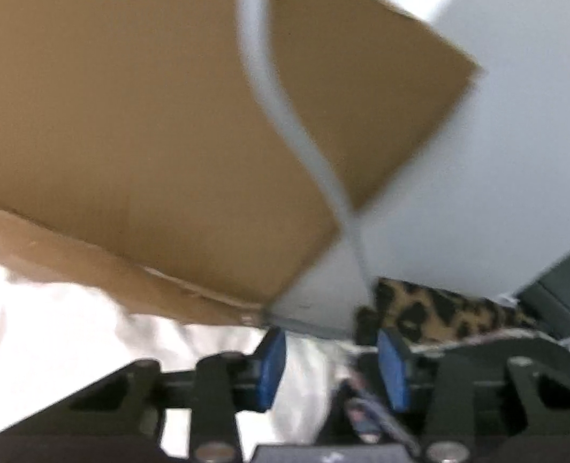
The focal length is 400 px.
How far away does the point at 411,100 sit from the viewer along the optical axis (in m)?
0.15

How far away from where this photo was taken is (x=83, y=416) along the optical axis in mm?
67

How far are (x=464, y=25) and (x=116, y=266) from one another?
23.5 centimetres

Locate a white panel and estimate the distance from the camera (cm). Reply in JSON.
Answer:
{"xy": [549, 80], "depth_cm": 16.6}

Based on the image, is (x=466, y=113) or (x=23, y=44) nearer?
(x=23, y=44)

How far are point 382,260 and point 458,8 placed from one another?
0.17 meters

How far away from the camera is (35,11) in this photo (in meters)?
0.13

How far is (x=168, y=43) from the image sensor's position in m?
0.14

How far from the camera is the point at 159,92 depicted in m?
0.16

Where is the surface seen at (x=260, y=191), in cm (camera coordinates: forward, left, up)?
(20.3, 1.3, 2.0)

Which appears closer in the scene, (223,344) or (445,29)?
(445,29)

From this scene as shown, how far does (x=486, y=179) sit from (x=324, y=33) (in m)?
0.14

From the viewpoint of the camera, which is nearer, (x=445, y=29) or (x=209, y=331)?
(x=445, y=29)

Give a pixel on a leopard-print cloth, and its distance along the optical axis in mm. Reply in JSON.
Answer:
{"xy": [431, 310], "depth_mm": 209}

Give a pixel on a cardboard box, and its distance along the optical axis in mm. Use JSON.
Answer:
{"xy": [95, 91], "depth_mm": 162}

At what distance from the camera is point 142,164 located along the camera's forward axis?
193 millimetres

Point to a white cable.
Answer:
(271, 80)

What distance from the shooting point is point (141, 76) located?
156mm

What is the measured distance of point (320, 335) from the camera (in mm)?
273

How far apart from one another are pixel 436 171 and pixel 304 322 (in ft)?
0.46

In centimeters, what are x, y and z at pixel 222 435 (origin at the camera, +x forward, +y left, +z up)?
(6.5, 1.2, -3.7)
